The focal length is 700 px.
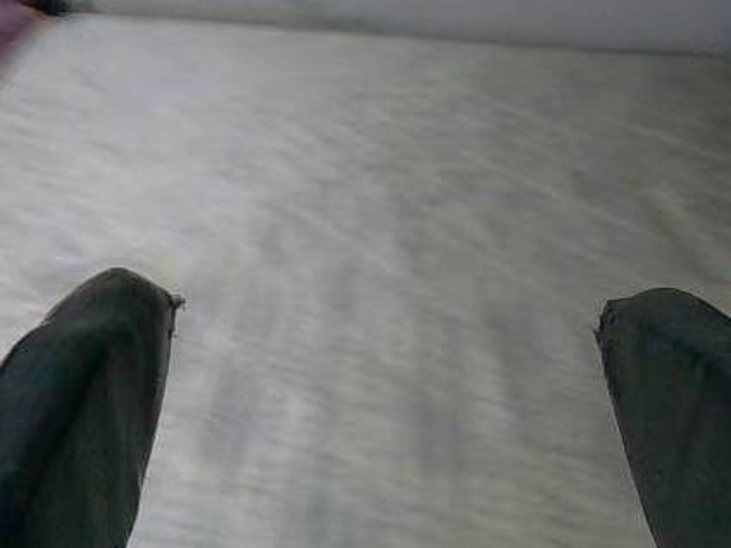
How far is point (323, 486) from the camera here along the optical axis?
1.555ft

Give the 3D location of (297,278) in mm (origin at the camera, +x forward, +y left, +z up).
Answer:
(667, 65, -4)

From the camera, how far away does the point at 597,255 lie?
0.740m

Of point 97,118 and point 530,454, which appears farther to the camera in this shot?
point 97,118

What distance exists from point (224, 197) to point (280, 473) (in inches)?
15.35

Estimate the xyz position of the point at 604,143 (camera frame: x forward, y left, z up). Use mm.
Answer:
(967, -323, 176)

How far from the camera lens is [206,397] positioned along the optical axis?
1.750ft

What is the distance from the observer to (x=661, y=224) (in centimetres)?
80.5

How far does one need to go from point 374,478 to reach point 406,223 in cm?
34.1

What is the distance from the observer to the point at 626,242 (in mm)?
768

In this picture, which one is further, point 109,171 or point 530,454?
point 109,171

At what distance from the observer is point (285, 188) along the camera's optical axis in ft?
2.645

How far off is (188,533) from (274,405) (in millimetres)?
121

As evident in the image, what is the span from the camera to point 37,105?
94.7 centimetres

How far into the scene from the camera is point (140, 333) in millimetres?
83

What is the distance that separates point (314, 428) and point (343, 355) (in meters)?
0.084

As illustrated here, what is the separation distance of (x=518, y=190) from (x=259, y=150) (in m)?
0.321

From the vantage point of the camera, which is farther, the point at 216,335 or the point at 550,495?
the point at 216,335

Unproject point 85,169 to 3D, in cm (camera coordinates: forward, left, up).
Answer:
(81.7, 33.3, 12.4)

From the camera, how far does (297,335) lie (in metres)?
0.599

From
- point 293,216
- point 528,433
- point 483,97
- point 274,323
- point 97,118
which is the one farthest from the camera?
point 483,97

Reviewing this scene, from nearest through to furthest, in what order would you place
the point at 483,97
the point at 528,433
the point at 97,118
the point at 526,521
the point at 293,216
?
the point at 526,521 < the point at 528,433 < the point at 293,216 < the point at 97,118 < the point at 483,97

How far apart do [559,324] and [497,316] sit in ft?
0.182
